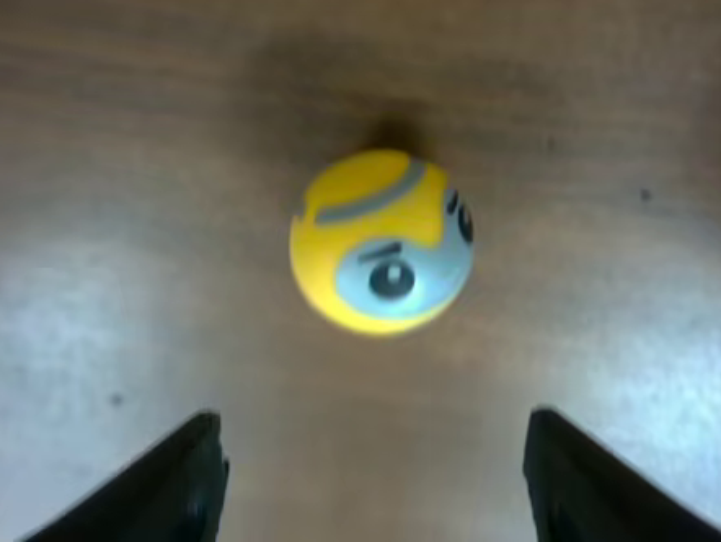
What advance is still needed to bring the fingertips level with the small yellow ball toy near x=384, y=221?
Looks like 6.5 centimetres.

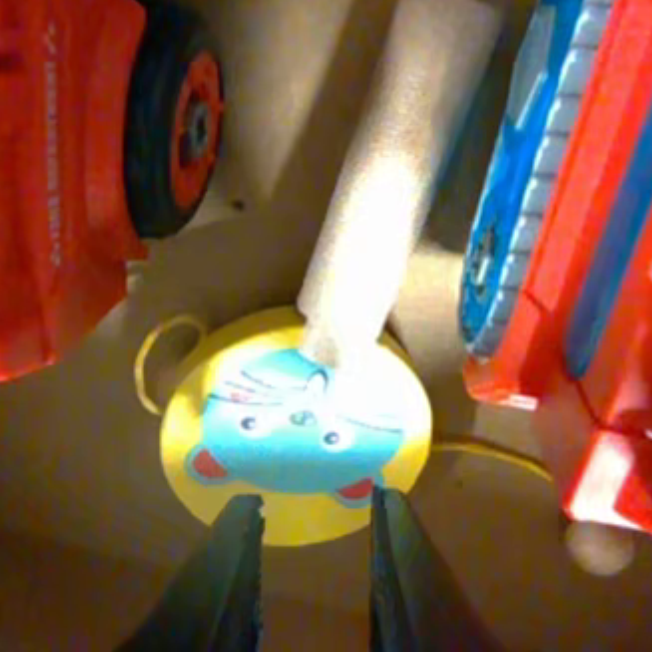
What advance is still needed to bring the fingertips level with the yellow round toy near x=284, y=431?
Looks like 2.3 centimetres.

